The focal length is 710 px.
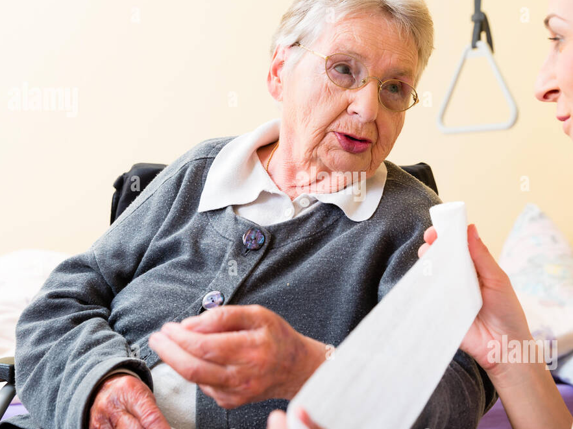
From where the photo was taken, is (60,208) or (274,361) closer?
(274,361)

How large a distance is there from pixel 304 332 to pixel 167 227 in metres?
0.31

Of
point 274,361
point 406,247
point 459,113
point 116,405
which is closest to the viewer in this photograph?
point 274,361

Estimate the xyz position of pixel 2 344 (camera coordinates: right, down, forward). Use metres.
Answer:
(-0.77, 0.36, 2.00)

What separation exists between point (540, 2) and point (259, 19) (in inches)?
41.6

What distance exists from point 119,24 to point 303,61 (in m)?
1.65

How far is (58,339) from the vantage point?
1096 mm

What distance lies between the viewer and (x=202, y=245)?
1.18 metres

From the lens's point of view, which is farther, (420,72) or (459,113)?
(459,113)

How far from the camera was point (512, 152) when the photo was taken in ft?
8.86

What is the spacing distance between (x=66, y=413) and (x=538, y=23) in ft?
7.66

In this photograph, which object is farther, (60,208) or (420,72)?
(60,208)

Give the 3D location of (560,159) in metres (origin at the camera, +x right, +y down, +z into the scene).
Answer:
(1.07, -0.22, 2.71)

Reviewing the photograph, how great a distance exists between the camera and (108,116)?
2.69 meters

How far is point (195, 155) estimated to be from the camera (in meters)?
1.32

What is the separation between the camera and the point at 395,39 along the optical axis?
118cm

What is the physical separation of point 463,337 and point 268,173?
0.55 meters

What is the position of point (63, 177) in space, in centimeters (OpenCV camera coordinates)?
(-83, -14, 272)

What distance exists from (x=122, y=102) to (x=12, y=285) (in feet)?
2.67

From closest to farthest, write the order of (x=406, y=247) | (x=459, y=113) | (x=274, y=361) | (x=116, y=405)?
(x=274, y=361) < (x=116, y=405) < (x=406, y=247) < (x=459, y=113)

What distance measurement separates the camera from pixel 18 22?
269 cm

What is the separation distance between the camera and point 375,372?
24.8 inches

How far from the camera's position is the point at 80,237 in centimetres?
273
